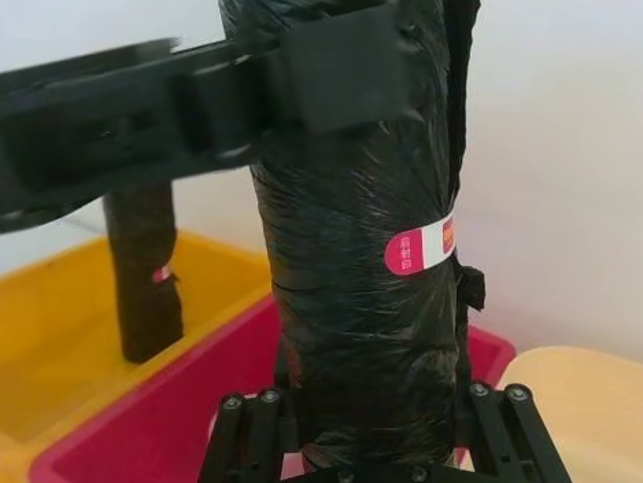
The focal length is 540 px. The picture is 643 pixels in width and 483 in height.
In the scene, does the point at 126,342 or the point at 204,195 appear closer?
the point at 126,342

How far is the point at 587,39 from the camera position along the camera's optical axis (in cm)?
34.4

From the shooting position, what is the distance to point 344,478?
11.3cm

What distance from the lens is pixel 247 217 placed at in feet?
1.791

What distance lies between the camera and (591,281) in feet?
1.301

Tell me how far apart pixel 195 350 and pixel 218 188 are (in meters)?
0.238

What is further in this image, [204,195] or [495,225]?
[204,195]

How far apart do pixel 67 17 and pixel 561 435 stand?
616mm

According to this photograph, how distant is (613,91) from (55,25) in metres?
0.563

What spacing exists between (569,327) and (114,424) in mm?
330

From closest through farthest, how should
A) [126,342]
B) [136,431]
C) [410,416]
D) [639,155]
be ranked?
[410,416] < [136,431] < [639,155] < [126,342]

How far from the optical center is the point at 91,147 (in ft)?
0.307

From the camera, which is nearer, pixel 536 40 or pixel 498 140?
pixel 536 40

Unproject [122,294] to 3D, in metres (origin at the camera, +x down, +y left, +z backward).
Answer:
(0.040, 0.151, -0.420)

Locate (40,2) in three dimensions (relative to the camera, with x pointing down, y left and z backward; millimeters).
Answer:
(-263, 308, -596)

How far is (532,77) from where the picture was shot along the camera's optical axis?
1.211 ft

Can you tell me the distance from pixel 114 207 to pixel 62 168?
1.002 ft

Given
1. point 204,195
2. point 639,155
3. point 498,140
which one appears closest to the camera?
point 639,155

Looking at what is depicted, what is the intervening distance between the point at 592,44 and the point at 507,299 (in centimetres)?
20.1

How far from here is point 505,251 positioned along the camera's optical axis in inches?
16.66

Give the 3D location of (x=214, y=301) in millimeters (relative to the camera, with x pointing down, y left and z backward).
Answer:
(54, 96, -495)

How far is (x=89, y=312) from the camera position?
1.612 feet

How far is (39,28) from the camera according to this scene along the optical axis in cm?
61.1
